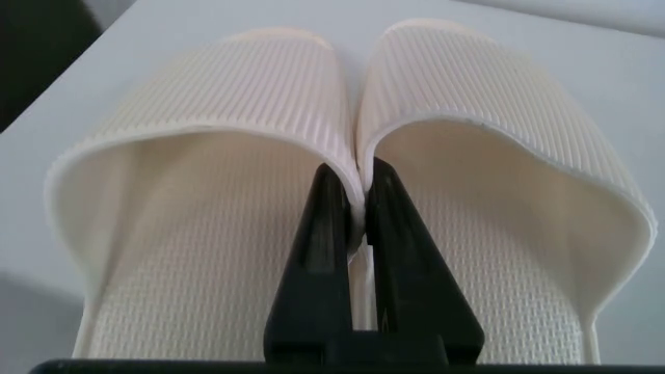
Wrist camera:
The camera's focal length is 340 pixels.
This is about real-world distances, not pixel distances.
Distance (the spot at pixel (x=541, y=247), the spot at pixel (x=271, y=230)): 12.6 cm
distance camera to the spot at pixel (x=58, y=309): 18.2 cm
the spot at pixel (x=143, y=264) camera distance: 16.1 cm
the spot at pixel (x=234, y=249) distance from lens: 16.4 cm
